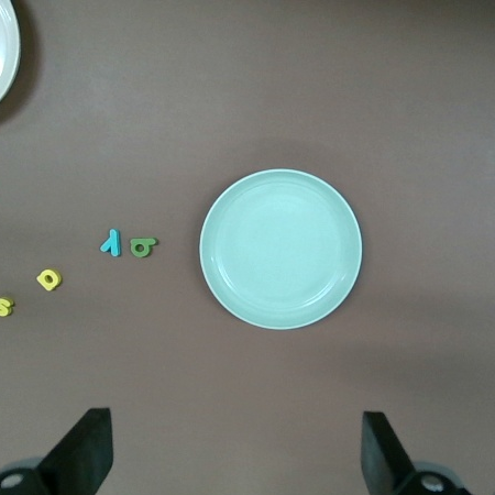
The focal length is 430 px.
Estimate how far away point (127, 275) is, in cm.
56.0
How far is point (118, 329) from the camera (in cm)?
57.4
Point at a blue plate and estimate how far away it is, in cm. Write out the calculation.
Location: (279, 237)
Opposite edges: (200, 249), (361, 249)
Size in pixels = 361 − 200 = 161 px
Real size ≈ 19.7 cm
Depth = focal length × real size / size in pixels = 430 × 19.7 / 161 = 52.6 cm
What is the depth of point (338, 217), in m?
0.522
